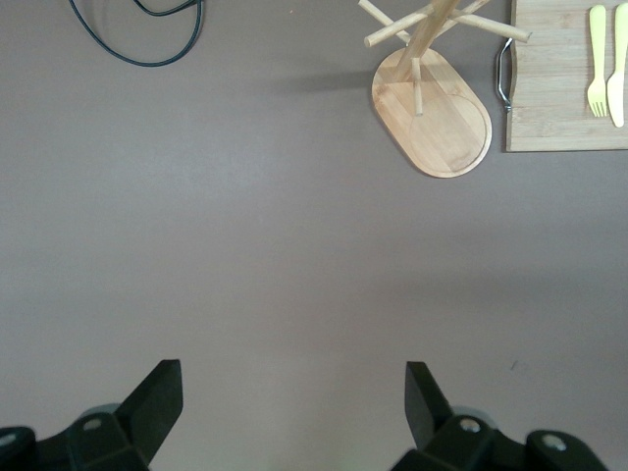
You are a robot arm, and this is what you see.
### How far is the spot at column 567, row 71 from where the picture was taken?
The spot at column 567, row 71 sits about 22.3 inches away.

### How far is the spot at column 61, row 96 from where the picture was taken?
The spot at column 61, row 96 sits about 24.4 inches away.

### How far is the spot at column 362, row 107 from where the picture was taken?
The spot at column 362, row 107 sits about 23.7 inches away.

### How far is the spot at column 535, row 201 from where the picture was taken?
The spot at column 535, row 201 sits about 24.0 inches away.

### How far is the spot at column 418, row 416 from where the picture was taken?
The spot at column 418, row 416 sits about 5.1 inches away.

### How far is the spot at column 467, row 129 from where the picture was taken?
The spot at column 467, row 129 sits about 23.3 inches away.

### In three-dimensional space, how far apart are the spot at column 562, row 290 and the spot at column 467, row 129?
It's about 12.3 inches.

